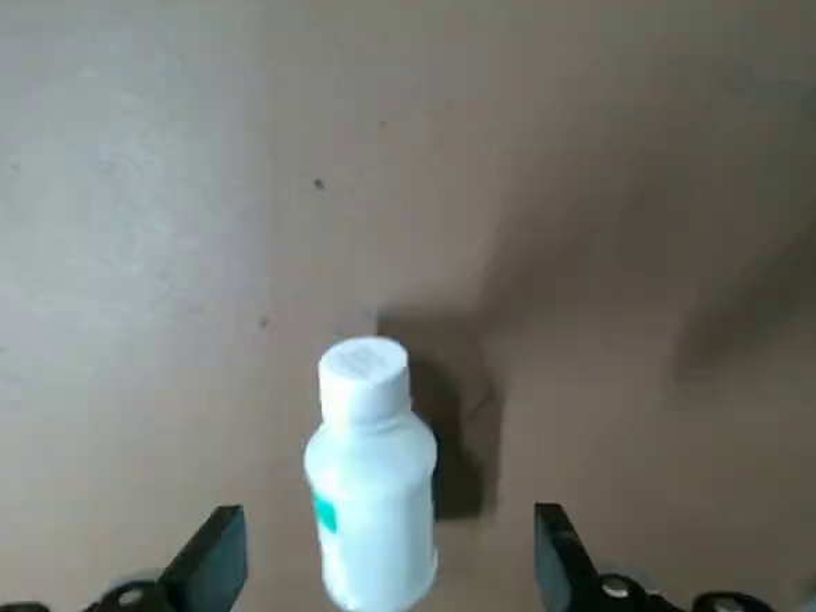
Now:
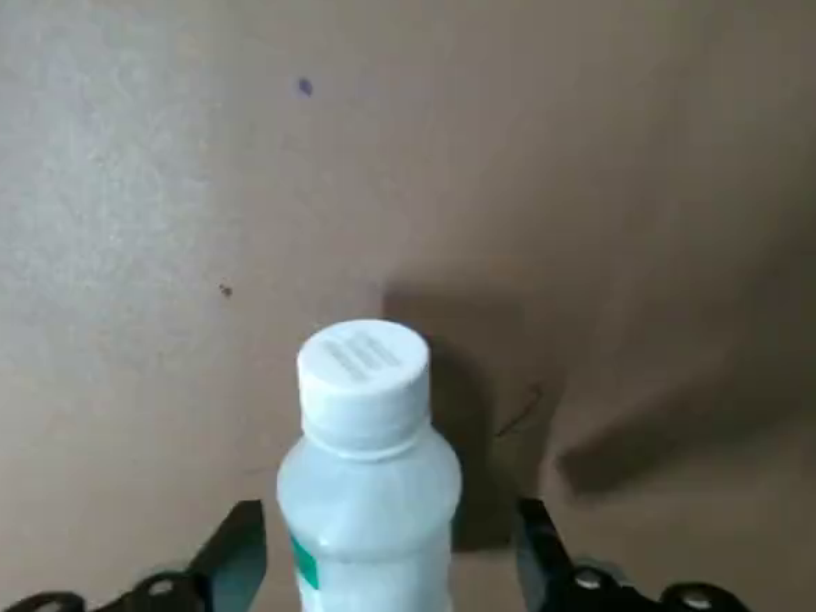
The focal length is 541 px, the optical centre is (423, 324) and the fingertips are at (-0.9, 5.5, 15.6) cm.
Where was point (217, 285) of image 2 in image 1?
[257, 319]
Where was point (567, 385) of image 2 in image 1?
[512, 381]
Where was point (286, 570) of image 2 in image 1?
[310, 527]
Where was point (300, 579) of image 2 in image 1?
[321, 529]
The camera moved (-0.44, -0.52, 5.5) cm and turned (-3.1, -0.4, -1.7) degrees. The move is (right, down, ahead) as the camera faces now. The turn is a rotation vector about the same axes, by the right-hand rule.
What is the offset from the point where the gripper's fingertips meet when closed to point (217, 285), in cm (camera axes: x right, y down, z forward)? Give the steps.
Match in image 1: (257, 319)
Lens distortion: small
Corrected for the turn = (257, 319) rotated by (3.1, 0.4, 1.7) degrees = (261, 285)
Disparity in x = 261 − 217 = 44 px
Pixels from centre = 261 − 423 = -162 px
Depth = (focal length × move right − pixels from centre × move ahead) ÷ disparity = (541 × (-0.44) − (-162) × 5.5) ÷ 44 = (-238.04 − (-891)) ÷ 44 = 652.96 ÷ 44 = 14.8 cm
Right of the camera = (x − centre x) × depth ÷ focal length = (217 − 423) × 14.8 ÷ 541 = -5.6 cm
Down from the camera = (y − centre y) × depth ÷ focal length = (285 − 324) × 14.8 ÷ 541 = -1.1 cm
From the fingertips = (right, down, depth) − fingertips = (-5.6, -1.1, 14.8) − (-0.9, 5.5, 15.6) = (-4.7, -6.6, -0.8) cm
If I closed now, would that point be between the fingertips? no
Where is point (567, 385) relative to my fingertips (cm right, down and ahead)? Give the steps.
Match in image 1: (512, 381)
Lens distortion: small
Corrected for the turn = (512, 381) rotated by (3.1, 0.4, 1.7) degrees = (514, 354)
Disparity in x = 514 − 567 = -53 px
Pixels from centre = 514 − 423 = 91 px
Depth = (focal length × move right − pixels from centre × move ahead) ÷ disparity = (541 × (-0.44) − 91 × 5.5) ÷ (-53) = (-238.04 − 500.5) ÷ (-53) = -738.54 ÷ (-53) = 13.9 cm
Right of the camera = (x − centre x) × depth ÷ focal length = (567 − 423) × 13.9 ÷ 541 = 3.7 cm
Down from the camera = (y − centre y) × depth ÷ focal length = (385 − 324) × 13.9 ÷ 541 = 1.6 cm
From the fingertips = (right, down, depth) − fingertips = (3.7, 1.6, 13.9) − (-0.9, 5.5, 15.6) = (4.6, -3.9, -1.7) cm
If I closed now, would that point be between the fingertips? no
